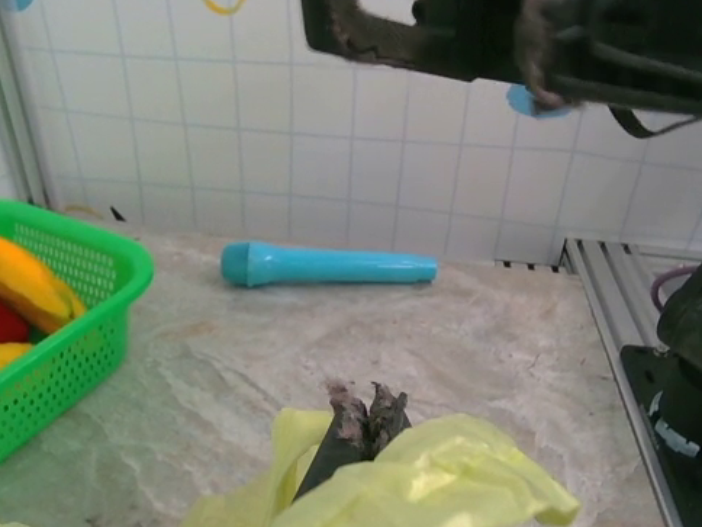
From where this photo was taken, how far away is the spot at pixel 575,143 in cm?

66.8 cm.

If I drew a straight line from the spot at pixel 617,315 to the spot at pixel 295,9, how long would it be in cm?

49.0 cm.

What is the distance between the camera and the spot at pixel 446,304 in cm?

60.9 cm.

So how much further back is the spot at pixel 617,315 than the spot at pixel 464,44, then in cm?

44.6 cm.

